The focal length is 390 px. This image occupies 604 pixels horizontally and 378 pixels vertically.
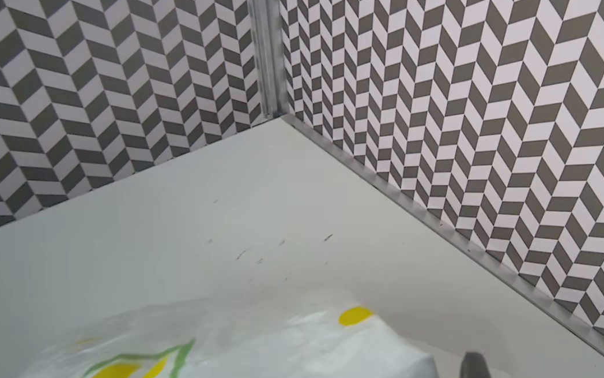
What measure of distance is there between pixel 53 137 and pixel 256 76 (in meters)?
0.26

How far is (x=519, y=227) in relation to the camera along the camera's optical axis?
1.277 ft

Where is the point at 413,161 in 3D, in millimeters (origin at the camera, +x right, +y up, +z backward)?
(144, 31, -482)

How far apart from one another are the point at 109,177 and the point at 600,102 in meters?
0.62

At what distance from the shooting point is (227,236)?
0.49m

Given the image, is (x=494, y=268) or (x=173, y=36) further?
(x=173, y=36)

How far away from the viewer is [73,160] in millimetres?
609

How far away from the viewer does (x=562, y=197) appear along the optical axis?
334 mm

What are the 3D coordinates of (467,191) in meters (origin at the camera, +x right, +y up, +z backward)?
(0.195, -0.005, -0.429)

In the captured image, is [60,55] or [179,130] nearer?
[60,55]

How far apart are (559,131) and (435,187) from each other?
0.18m

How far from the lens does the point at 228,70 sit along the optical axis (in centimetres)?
65.5

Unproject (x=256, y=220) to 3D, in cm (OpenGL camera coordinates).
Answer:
(-4.6, -3.5, -50.5)

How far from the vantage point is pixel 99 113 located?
0.60 meters

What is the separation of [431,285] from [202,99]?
17.24 inches

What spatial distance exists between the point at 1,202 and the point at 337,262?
404 millimetres

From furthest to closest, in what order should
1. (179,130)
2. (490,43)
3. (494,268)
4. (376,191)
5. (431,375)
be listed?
(179,130) > (376,191) > (494,268) > (490,43) > (431,375)

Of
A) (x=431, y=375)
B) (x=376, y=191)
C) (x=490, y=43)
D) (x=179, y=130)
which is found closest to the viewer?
(x=431, y=375)

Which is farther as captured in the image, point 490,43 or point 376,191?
point 376,191

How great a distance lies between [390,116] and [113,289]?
0.33m

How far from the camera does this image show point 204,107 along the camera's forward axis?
66.8 cm

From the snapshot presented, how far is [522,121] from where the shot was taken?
0.34 meters

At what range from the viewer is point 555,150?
320 mm
